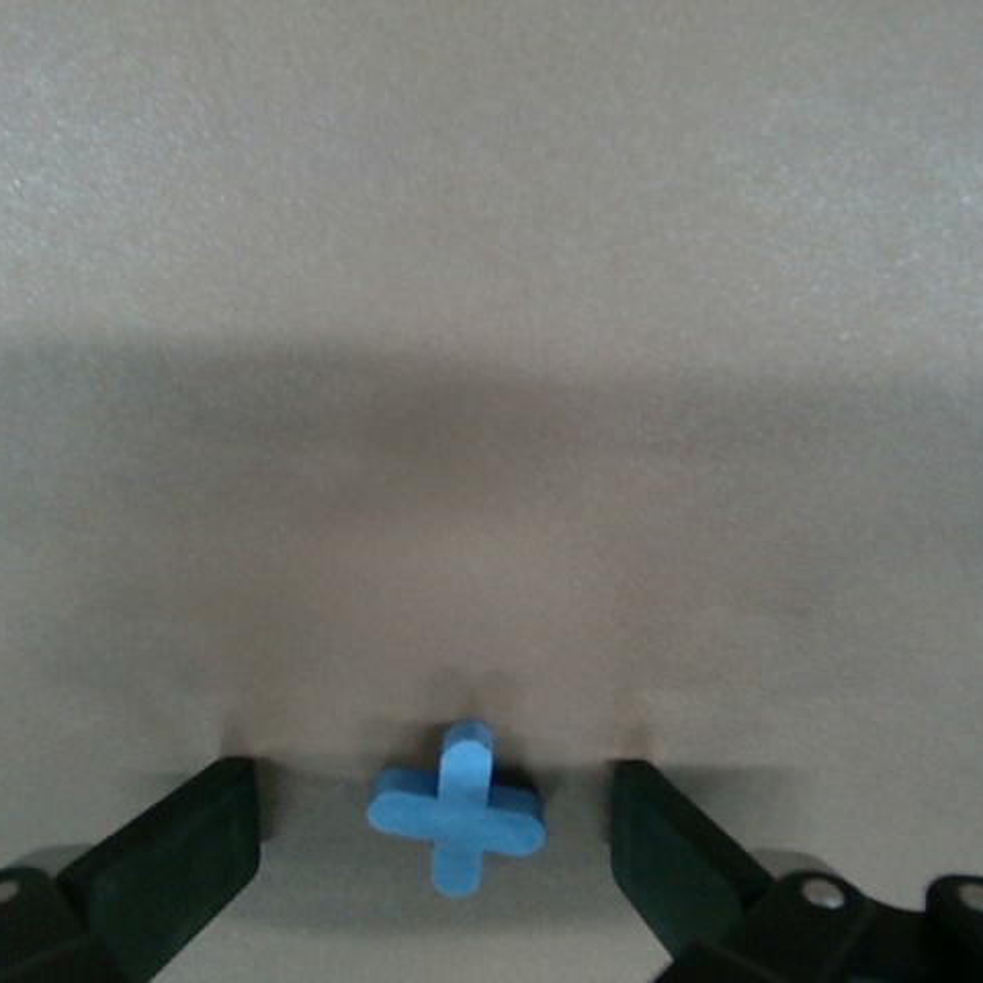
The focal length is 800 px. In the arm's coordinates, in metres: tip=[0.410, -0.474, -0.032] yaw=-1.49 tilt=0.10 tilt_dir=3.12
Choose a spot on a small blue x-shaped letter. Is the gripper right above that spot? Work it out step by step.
Small blue x-shaped letter: at (472, 818)
Going straight down, the gripper lands at: (439, 800)
Gap right in the image ≈ 0.008 m
Gap up in the image ≈ 0.014 m (measured parallel to the ground, though from here the point appears below the landing spot)
Image right, in the arm's axes = (cos(yaw), sin(yaw)) = (cos(-1.49), sin(-1.49)) = (0.081, -0.997)
Image up, in the arm's axes = (-sin(yaw), cos(yaw)) = (0.997, 0.081)
Move = gap right × image right + gap up × image up = 0.008 × (0.081, -0.997) + 0.014 × (0.997, 0.081) = (0.015, -0.007) m
Goal = tip + move = (0.410, -0.474) + (0.015, -0.007) = (0.425, -0.481) m
Distance to move = √(0.015² + (-0.007)²) = 0.017 m
Lined up (within 0.02 m)? 0.017 < 0.02, so yes
